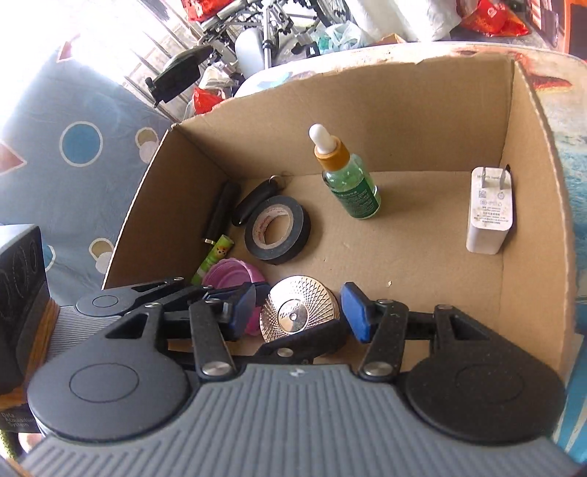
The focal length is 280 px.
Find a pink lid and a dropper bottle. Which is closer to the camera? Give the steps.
Pink lid: at (231, 272), depth ≈ 27.4 cm
Dropper bottle: at (345, 174), depth ≈ 19.3 cm
Comparison: 19.3 < 27.4
Closer to the camera: dropper bottle
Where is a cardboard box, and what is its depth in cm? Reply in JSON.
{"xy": [433, 120], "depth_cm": 16.9}
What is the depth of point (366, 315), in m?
0.094
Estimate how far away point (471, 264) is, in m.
0.182
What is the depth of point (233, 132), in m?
0.253
